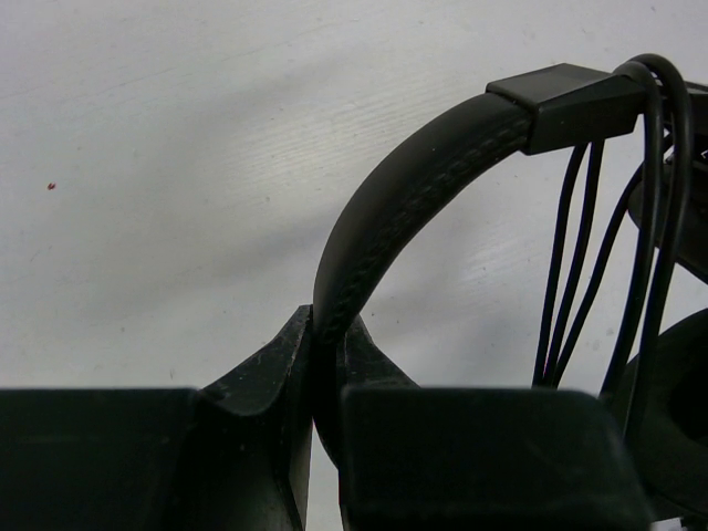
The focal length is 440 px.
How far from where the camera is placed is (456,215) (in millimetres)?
307

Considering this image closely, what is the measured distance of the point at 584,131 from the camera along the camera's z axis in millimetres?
93

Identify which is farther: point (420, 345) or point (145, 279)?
point (420, 345)

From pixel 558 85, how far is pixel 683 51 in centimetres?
31.2

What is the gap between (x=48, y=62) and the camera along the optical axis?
0.859 feet

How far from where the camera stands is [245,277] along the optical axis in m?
0.296

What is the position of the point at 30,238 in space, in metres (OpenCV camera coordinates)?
(-0.203, -0.020, 0.276)

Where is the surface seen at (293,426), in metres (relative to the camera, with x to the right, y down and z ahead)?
(-0.010, 0.029, 0.080)

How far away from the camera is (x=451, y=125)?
0.097 m

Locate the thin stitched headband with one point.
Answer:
[409, 188]

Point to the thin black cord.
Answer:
(575, 266)

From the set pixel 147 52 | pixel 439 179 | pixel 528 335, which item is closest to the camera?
pixel 439 179

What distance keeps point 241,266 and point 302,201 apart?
0.196 ft

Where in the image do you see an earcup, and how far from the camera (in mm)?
[677, 419], 148 mm

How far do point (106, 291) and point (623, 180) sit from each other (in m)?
0.374

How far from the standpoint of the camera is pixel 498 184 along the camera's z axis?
0.307 meters

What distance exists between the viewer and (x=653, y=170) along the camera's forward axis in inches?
3.72

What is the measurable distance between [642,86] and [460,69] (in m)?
0.222

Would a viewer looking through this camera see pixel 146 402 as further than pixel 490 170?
No

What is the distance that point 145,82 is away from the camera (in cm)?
27.0
